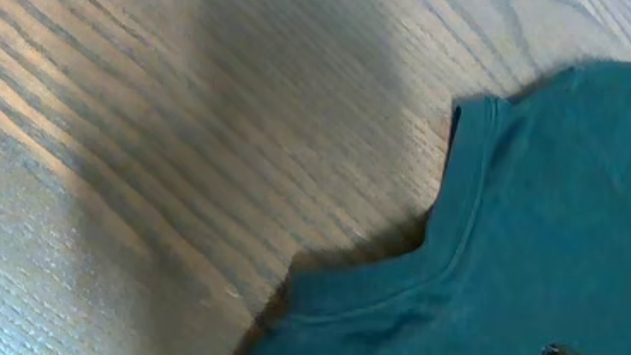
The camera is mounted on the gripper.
**Question:** i need the depth for the surface at 612,158
Options: 23.7cm | 55.3cm | 15.5cm | 36.2cm
**Answer:** 36.2cm

**Question:** Is the surface at 155,124 at less than 34cm from the camera?
Options: Yes | No
**Answer:** Yes

**Question:** How far into the scene is the surface at 235,151, counting from the camera?
Options: 25.3cm | 10.8cm | 16.6cm
**Answer:** 25.3cm

**Question:** Camera-to-surface at 7,247 range?
Options: 20.7cm | 12.6cm
**Answer:** 20.7cm

**Question:** Say which is more distant from the camera: the surface at 595,102 or the surface at 378,189.
Options: the surface at 595,102 | the surface at 378,189
**Answer:** the surface at 595,102

